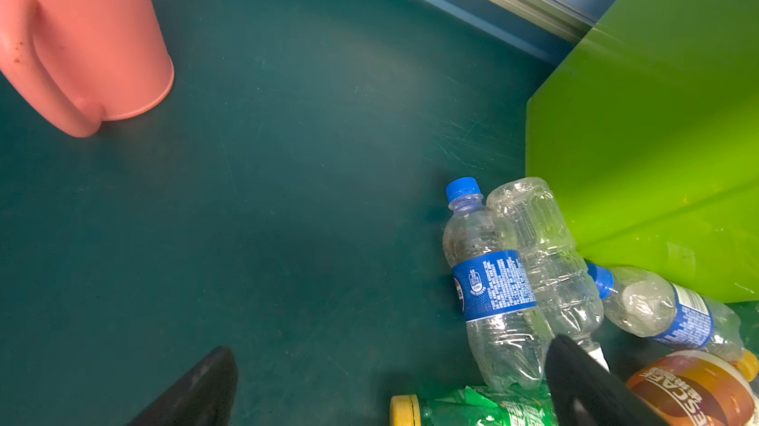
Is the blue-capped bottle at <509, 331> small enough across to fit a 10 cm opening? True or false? true
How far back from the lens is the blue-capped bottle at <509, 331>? approximately 224 mm
